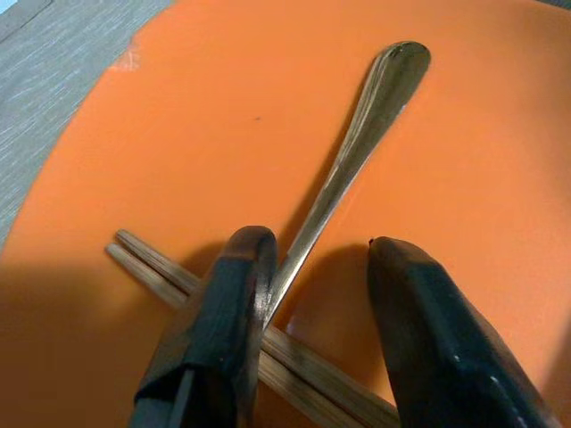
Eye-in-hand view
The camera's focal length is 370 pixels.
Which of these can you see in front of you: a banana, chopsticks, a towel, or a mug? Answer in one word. Chopsticks
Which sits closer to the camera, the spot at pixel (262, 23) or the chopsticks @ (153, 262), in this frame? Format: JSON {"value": "chopsticks @ (153, 262)"}
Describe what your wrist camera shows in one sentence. My two dark gripper fingers are over an orange surface, where a metal utensil handle and a pair of wooden chopsticks lie crossing each other.
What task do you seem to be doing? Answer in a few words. Reaching to pick up a utensil
